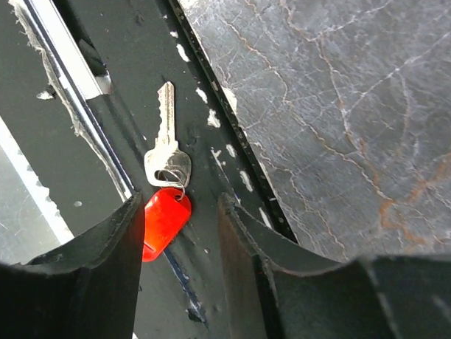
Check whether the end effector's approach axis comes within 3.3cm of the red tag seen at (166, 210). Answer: yes
